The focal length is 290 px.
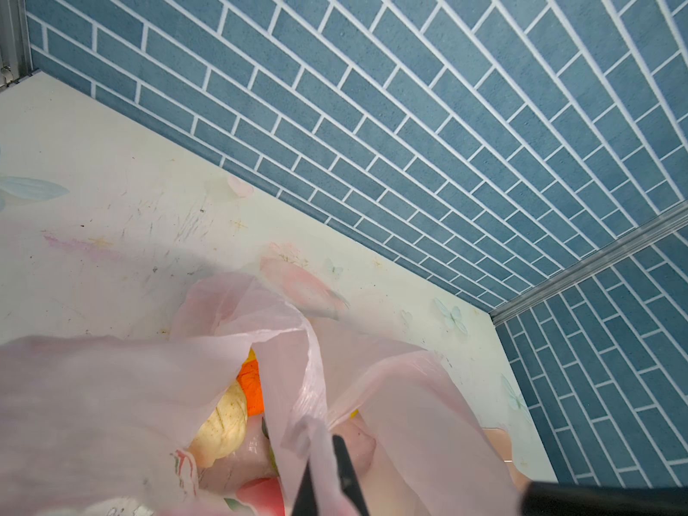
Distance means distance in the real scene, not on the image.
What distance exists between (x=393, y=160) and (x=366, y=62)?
16.7 centimetres

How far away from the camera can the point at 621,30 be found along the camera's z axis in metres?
0.481

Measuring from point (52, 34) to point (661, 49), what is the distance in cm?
91.7

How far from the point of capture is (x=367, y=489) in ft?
0.780

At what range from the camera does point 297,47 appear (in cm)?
46.5

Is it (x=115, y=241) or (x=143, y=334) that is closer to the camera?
(x=143, y=334)

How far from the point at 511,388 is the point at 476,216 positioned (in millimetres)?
417

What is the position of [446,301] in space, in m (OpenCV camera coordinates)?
(0.275, 0.115, 0.795)

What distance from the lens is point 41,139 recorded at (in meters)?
0.372

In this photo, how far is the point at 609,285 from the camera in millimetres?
761

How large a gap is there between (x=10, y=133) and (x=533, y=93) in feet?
2.510

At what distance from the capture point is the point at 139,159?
1.465 feet

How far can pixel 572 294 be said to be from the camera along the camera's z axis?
817 millimetres

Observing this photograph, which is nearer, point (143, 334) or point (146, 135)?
point (143, 334)

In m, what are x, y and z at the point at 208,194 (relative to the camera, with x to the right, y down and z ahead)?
(-0.234, -0.099, 0.491)

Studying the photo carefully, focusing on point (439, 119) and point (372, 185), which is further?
point (372, 185)

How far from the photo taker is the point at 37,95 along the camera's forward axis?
15.98 inches
